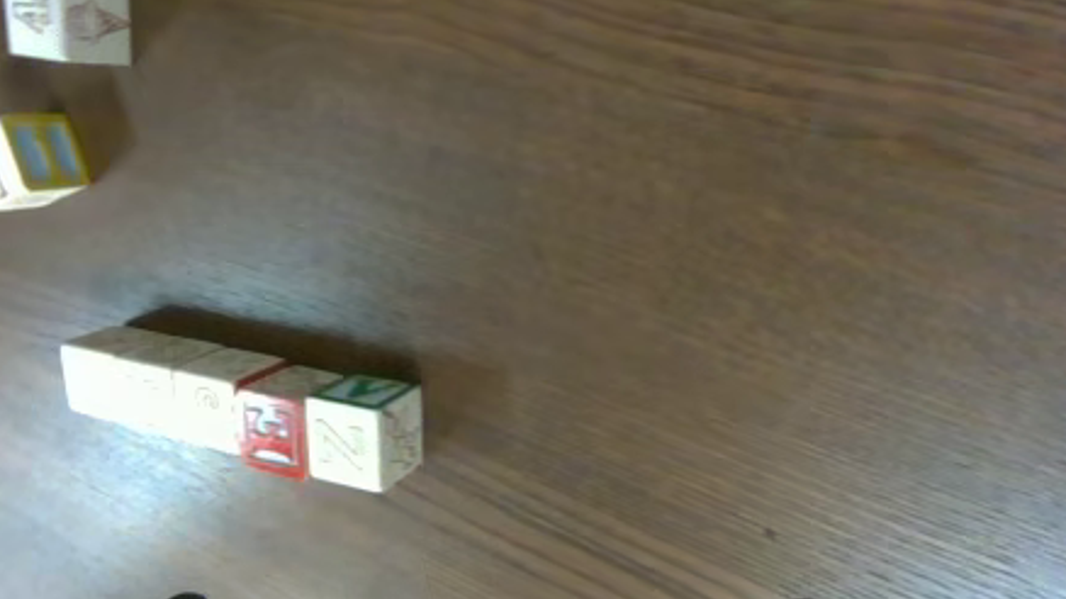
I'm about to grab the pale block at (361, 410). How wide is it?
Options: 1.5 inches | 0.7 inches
1.5 inches

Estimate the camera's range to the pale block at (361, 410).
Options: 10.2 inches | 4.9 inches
10.2 inches

